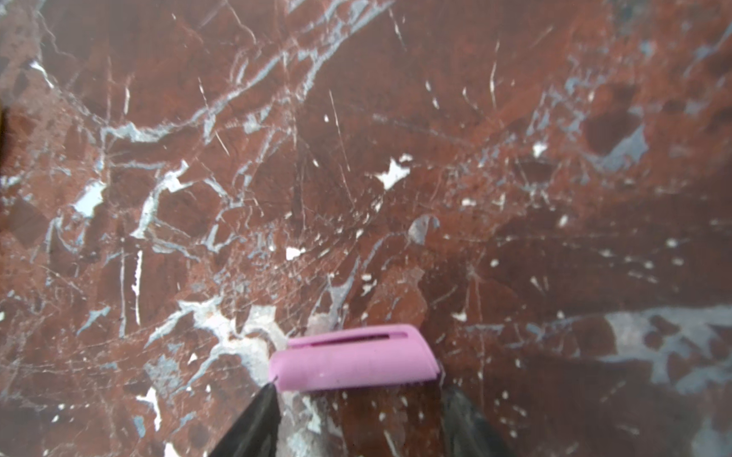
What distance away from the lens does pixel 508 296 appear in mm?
99

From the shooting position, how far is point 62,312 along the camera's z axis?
0.453 ft

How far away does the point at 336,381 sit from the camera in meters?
0.100

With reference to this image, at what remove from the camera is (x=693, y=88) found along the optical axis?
0.097 metres

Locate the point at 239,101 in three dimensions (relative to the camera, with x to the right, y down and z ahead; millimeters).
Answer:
(-60, -56, 134)

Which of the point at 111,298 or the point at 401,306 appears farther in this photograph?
the point at 111,298

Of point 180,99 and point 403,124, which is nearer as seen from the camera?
point 403,124

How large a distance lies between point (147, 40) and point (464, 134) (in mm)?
172

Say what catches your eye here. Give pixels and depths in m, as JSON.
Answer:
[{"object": "pink pen cap", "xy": [353, 357], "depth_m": 0.099}]

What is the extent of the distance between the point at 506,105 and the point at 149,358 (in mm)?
178

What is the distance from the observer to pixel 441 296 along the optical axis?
103mm

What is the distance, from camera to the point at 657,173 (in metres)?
0.096

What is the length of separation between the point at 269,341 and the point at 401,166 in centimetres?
8.4

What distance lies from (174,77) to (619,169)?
195 mm

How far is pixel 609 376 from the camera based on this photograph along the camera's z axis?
9.0 cm

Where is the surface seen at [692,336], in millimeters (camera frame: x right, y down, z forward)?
(97, 30, 87)

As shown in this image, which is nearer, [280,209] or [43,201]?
[280,209]

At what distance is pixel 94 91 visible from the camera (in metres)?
0.156
